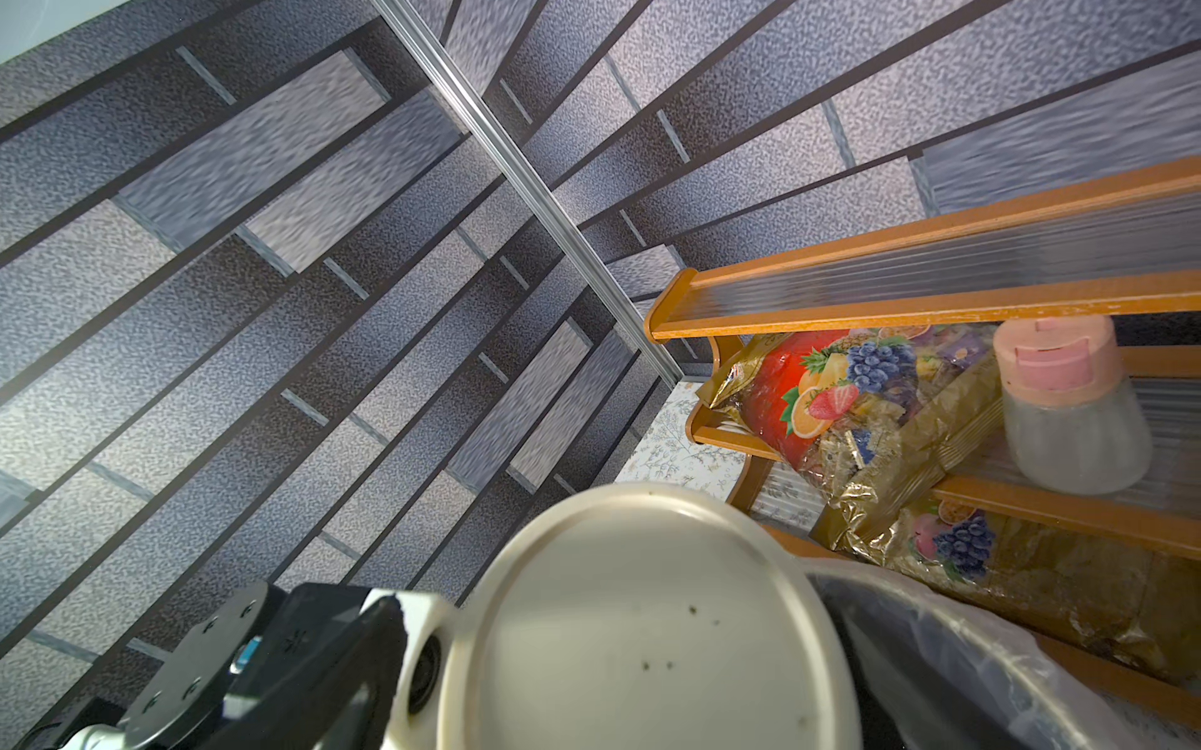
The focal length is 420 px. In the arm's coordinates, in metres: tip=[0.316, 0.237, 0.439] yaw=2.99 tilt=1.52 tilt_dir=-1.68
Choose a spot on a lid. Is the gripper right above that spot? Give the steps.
Lid: at (648, 631)
Where the gripper would land: (609, 617)
Error right in the image ≈ 0.009 m
Error up in the image ≈ -0.007 m
Image right, in the arm's axes = (cos(yaw), sin(yaw)) = (cos(2.99), sin(2.99)) = (-0.989, 0.151)
Image up, in the arm's axes = (-sin(yaw), cos(yaw)) = (-0.151, -0.989)
Move = error right × image right + error up × image up = 0.009 × (-0.989, 0.151) + (-0.007) × (-0.151, -0.989) = (-0.008, 0.008) m
Goal = tip + move = (0.316, 0.237) + (-0.008, 0.008) = (0.308, 0.245) m
Distance to move = √((-0.008)² + 0.008²) = 0.011 m
Lined up (within 0.02 m)? 0.011 < 0.02, so yes
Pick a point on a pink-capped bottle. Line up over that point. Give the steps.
Pink-capped bottle: at (1078, 433)
Where the gripper would land: (609, 617)
Error right in the image ≈ 0.189 m
Error up in the image ≈ 0.148 m
Image right, in the arm's axes = (cos(yaw), sin(yaw)) = (cos(2.99), sin(2.99)) = (-0.989, 0.151)
Image up, in the arm's axes = (-sin(yaw), cos(yaw)) = (-0.151, -0.989)
Move = error right × image right + error up × image up = 0.189 × (-0.989, 0.151) + 0.148 × (-0.151, -0.989) = (-0.209, -0.118) m
Goal = tip + move = (0.316, 0.237) + (-0.209, -0.118) = (0.107, 0.119) m
Distance to move = √((-0.209)² + (-0.118)²) = 0.240 m
Lined up before moving (within 0.02 m)? 0.240 ≥ 0.02, so no
